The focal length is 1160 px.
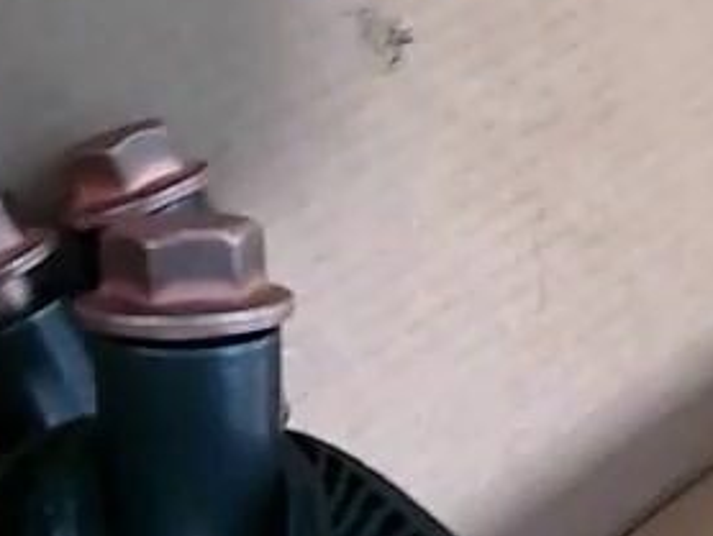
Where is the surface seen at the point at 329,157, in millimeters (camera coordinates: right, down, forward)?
(-4, -17, 179)

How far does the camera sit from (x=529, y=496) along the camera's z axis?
200 mm

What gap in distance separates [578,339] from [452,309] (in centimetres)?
2.5

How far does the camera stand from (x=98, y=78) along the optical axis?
0.535 ft

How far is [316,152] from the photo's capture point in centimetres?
17.8

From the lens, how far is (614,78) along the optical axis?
20.2 cm

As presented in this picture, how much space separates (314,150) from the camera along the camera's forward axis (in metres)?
0.178

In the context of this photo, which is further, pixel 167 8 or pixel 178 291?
pixel 167 8

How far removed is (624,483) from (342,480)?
0.103 metres

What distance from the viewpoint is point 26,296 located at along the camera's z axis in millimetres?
148

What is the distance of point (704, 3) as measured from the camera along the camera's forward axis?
0.209 meters

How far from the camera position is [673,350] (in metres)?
0.212

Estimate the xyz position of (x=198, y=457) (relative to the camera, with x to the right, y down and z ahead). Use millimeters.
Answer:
(-15, 19, 114)

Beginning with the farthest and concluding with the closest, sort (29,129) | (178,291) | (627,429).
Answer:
(627,429)
(29,129)
(178,291)

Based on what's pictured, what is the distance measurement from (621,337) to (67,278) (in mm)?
100

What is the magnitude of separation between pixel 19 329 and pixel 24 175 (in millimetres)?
25

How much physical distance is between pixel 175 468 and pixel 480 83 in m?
0.099

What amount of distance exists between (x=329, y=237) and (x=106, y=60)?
4.4 centimetres

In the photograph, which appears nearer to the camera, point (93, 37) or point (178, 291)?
point (178, 291)

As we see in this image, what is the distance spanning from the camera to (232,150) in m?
0.172

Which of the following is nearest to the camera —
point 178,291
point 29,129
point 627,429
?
point 178,291

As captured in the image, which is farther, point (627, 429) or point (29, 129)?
point (627, 429)

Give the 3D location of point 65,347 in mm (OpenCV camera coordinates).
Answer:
(-38, 10, 149)
